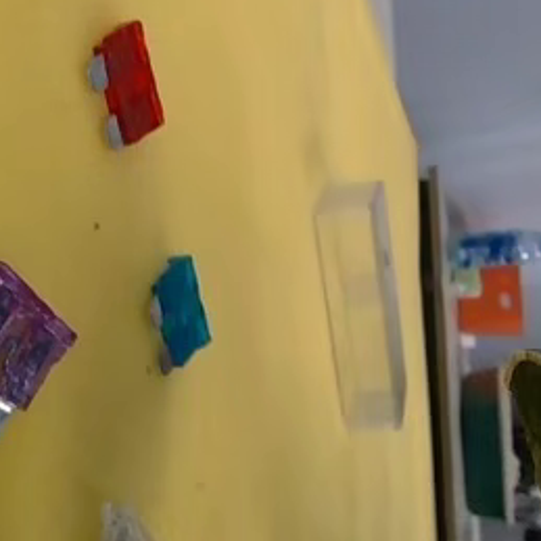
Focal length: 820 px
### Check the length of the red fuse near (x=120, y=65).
Around 2.0 cm.

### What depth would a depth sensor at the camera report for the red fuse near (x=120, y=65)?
Around 14.5 cm.

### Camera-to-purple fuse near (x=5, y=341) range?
Around 10.7 cm.

